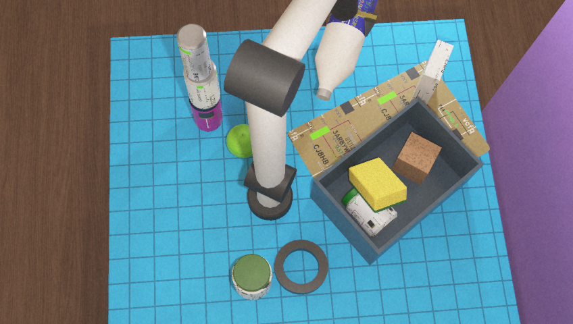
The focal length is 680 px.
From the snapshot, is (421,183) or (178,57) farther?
(178,57)

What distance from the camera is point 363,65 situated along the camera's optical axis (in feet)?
5.328

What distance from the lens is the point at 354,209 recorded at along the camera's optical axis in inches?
56.69

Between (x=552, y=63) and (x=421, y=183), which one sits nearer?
(x=421, y=183)

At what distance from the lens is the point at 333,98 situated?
1.594m

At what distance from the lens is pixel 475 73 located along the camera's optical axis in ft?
7.739

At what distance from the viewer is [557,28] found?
1.703 metres

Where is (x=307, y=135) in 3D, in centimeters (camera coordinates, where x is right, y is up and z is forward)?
(4.7, 6.1, 156.0)

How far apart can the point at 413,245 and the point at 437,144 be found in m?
0.234

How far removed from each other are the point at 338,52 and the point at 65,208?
1169 millimetres

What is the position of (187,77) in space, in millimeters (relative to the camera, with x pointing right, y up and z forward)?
(-194, 165, 1332)

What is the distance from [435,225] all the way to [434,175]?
4.60 inches

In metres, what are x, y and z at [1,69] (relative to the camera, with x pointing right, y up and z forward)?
(-0.971, 0.315, 2.313)

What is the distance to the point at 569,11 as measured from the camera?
1.631 meters

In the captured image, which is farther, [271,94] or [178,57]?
[178,57]

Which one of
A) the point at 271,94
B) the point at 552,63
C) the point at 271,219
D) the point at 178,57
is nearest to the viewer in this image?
the point at 271,94

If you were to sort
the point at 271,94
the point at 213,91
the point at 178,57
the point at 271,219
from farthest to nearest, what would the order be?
the point at 178,57
the point at 271,219
the point at 213,91
the point at 271,94

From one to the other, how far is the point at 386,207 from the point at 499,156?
0.923 metres

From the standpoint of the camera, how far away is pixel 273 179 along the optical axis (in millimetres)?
1270

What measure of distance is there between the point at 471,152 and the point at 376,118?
0.249 meters

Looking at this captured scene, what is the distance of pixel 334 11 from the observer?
52.16 inches

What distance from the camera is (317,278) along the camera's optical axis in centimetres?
142.9

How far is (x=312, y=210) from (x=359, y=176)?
15.6cm
